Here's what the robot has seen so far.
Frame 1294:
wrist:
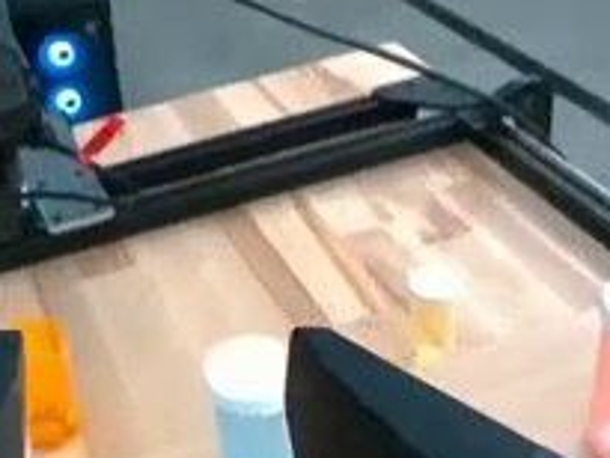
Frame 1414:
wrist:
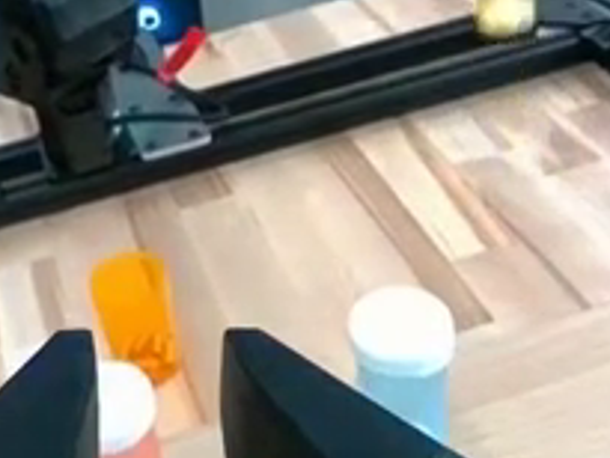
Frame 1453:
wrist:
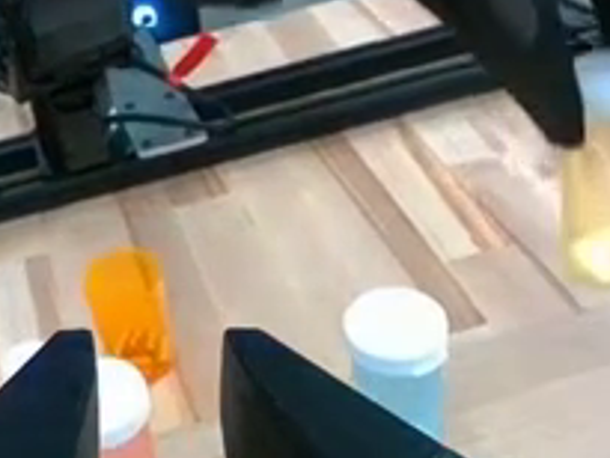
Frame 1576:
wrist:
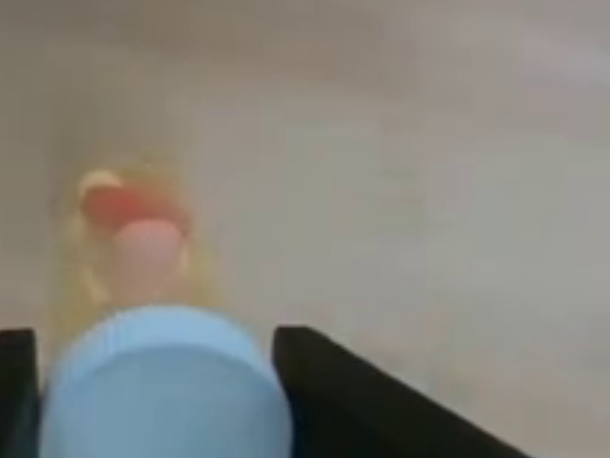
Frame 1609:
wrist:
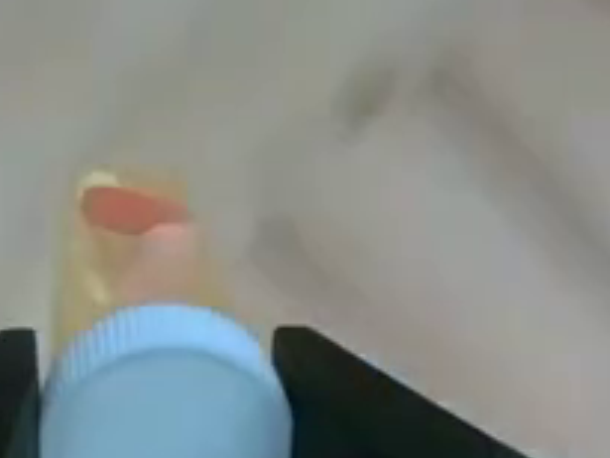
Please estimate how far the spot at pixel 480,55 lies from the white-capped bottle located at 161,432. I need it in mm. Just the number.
281
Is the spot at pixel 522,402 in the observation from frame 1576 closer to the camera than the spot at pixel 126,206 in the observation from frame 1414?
Yep.
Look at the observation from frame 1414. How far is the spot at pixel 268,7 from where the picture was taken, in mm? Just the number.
2644
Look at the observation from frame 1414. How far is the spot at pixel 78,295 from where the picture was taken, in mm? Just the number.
586
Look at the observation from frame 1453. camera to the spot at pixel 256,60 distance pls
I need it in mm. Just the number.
780
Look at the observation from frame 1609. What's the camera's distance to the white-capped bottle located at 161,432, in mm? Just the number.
96
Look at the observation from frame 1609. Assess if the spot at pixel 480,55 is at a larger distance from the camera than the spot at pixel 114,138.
Yep.
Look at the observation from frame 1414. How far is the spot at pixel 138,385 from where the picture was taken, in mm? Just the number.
253
